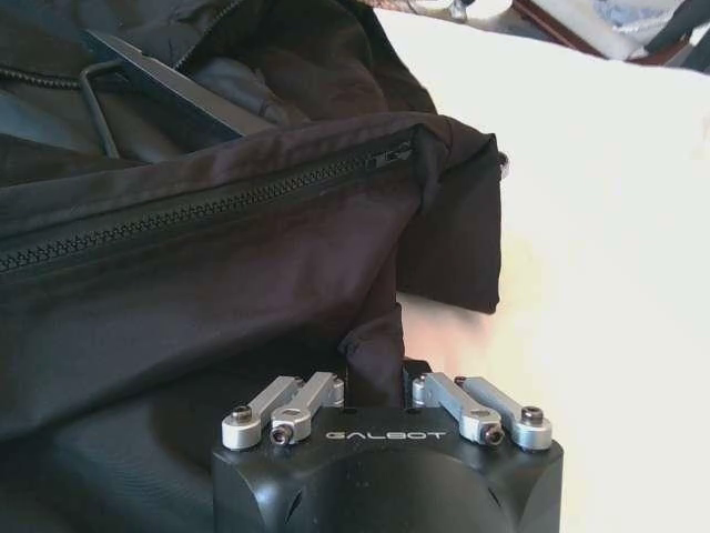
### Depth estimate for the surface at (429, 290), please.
27.3 centimeters

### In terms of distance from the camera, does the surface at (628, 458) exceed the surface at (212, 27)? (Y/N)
N

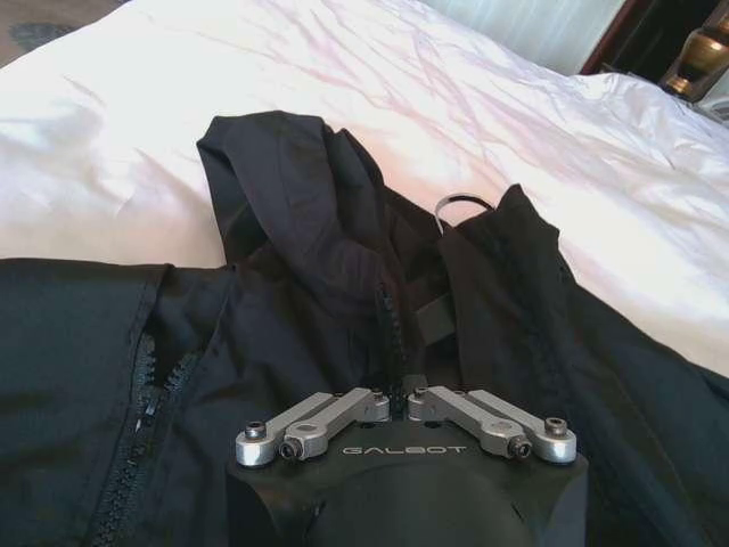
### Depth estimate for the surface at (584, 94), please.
136.6 centimeters

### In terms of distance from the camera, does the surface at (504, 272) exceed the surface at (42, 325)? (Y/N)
Y

